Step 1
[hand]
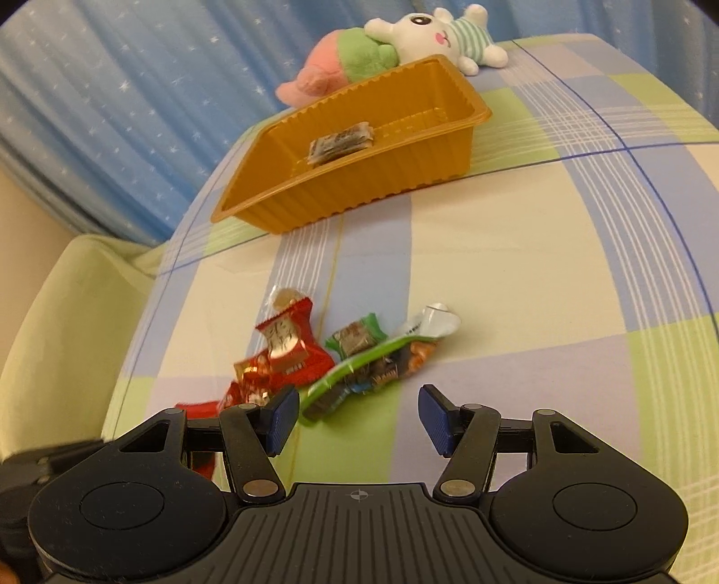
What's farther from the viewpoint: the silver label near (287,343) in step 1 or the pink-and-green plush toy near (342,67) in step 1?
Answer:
The pink-and-green plush toy
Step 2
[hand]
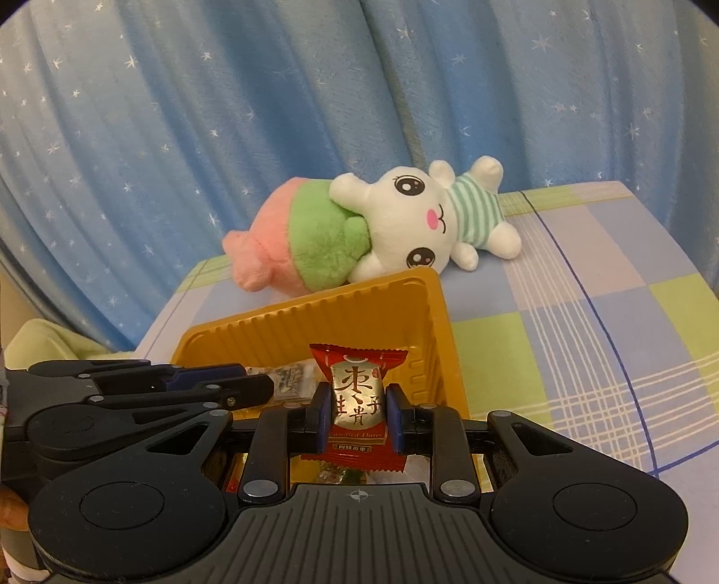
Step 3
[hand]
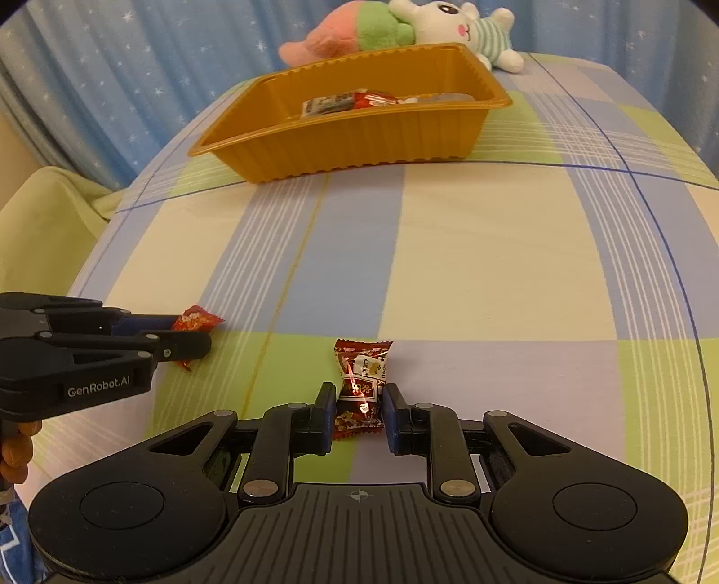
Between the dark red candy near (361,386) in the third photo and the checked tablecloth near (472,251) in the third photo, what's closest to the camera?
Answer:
The dark red candy
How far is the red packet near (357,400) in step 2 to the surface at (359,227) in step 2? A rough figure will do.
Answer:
24 cm
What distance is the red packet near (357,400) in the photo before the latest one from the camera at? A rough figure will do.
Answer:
14 cm
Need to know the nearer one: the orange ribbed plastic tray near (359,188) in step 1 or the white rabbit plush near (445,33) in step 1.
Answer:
The orange ribbed plastic tray
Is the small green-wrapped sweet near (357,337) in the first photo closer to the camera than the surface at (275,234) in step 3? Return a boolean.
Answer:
True
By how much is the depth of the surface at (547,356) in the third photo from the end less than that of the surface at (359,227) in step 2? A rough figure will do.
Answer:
16 cm
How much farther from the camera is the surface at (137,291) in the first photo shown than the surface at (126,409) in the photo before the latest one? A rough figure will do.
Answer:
102 cm
